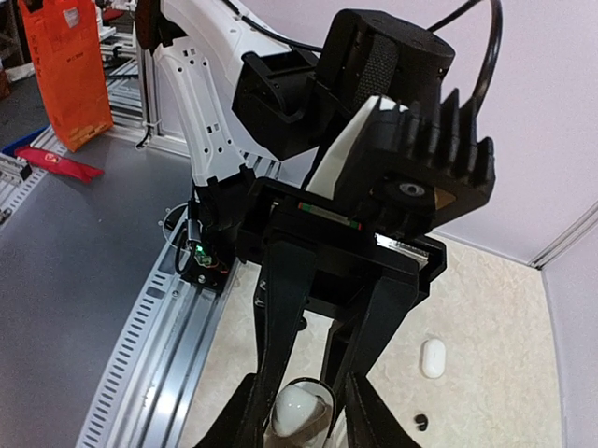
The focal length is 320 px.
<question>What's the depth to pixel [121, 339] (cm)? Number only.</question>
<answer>38.2</answer>
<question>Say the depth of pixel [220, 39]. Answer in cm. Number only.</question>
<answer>23.8</answer>
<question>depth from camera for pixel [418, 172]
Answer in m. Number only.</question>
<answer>0.073</answer>
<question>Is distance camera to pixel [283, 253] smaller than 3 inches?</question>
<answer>No</answer>
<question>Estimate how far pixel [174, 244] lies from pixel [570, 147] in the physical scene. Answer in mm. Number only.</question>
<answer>758</answer>
